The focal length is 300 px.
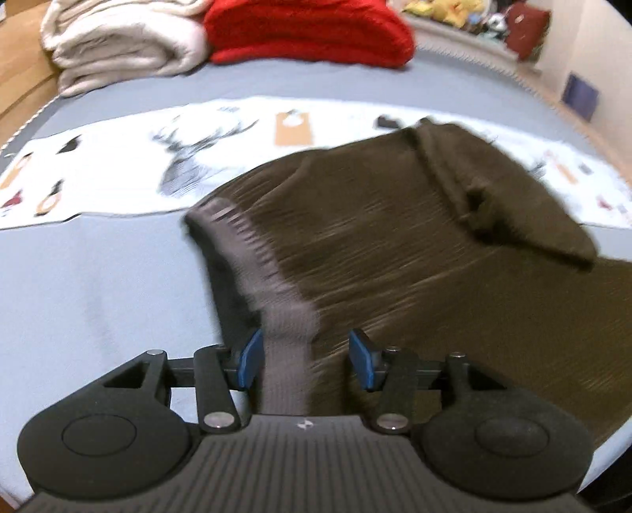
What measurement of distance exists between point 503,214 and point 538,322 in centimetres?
12.7

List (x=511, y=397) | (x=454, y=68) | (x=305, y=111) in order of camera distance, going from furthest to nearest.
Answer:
(x=454, y=68) > (x=305, y=111) > (x=511, y=397)

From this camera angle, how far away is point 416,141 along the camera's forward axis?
37.1 centimetres

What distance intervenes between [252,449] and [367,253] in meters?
0.224

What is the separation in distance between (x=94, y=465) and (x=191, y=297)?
0.713 feet

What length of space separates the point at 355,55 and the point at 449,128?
48.2 cm

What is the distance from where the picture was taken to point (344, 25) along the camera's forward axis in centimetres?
57.4

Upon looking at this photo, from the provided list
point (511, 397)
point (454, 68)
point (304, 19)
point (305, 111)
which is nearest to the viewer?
point (511, 397)

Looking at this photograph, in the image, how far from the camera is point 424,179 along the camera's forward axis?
0.337 metres

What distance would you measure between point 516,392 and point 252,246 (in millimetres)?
225

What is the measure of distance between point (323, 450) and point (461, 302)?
23.0 cm

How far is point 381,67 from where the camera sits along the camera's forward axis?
0.698 meters

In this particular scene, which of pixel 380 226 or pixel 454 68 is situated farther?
pixel 454 68

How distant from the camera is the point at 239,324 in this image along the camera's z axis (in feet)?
0.658

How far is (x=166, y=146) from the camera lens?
0.392 m

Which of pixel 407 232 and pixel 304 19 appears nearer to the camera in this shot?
pixel 407 232

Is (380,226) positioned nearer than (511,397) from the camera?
No

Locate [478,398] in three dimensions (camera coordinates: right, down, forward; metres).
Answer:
(0.045, 0.035, 0.063)

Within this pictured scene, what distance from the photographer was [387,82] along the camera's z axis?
617mm

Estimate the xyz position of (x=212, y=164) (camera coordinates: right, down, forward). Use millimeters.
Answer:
(-127, -135, 364)

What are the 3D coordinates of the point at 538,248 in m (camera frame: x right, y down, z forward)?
(0.272, -0.020, 0.271)

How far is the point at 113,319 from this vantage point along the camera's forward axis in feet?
0.736

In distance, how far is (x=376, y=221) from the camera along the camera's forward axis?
292 millimetres
